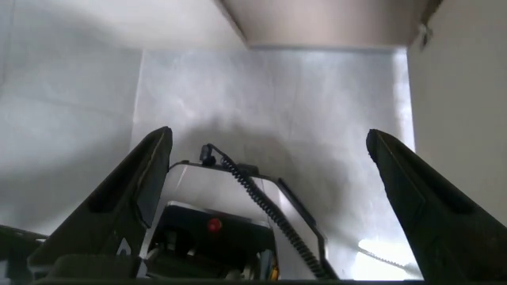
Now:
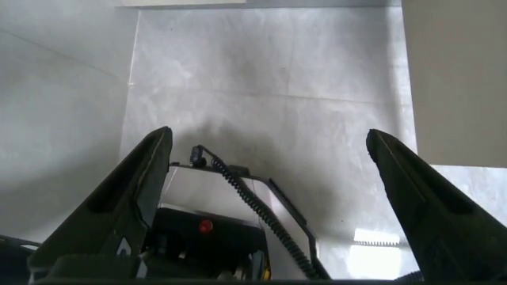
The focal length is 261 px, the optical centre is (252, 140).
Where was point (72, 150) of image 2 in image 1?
[78, 193]
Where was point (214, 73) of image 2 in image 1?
[217, 113]
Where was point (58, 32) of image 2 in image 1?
[63, 83]
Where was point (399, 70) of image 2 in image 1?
[405, 120]
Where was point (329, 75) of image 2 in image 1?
[332, 122]
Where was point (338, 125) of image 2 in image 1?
[341, 173]
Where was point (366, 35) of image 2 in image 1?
[371, 82]
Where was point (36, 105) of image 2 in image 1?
[42, 157]
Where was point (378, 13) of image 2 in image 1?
[384, 60]
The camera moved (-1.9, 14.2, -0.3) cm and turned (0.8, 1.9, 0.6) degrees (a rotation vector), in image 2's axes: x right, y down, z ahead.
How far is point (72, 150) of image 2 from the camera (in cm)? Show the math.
Match in image 1: (78, 193)
Lens distortion: small
Without the rotation = (78, 193) rotated by (-0.8, -1.9, -0.6) degrees = (65, 200)
Disparity in y = 200 - 150 = 50 px
Pixels from centre = 200 - 140 = 60 px
Depth = (focal length * move down - pixels from centre * move ahead) / disparity = (261 * 14.2 - 60 * (-0.3)) / 50 = (3706.2 - (-18)) / 50 = 3724.2 / 50 = 74.5 cm
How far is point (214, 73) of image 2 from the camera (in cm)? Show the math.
Match in image 1: (217, 113)
Lens distortion: small
Without the rotation = (217, 113) rotated by (-0.8, -1.9, -0.6) degrees = (208, 117)
Disparity in y = 117 - 73 = 44 px
Pixels from centre = 117 - 140 = -23 px
Depth = (focal length * move down - pixels from centre * move ahead) / disparity = (261 * 14.2 - (-23) * (-0.3)) / 44 = (3706.2 - 6.9) / 44 = 3699.3 / 44 = 84.1 cm
